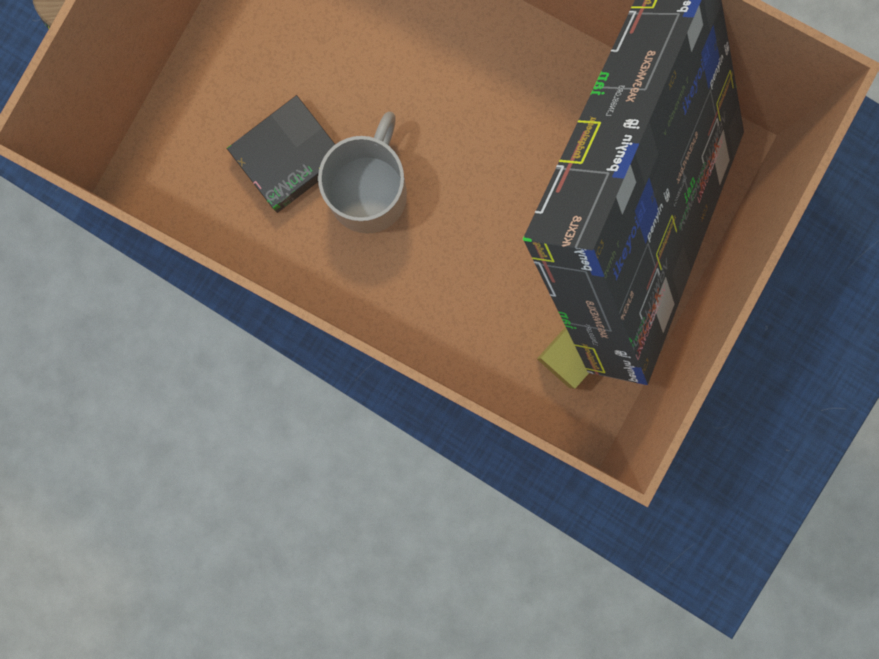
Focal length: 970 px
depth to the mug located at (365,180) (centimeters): 99
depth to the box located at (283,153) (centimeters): 96
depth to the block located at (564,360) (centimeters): 94
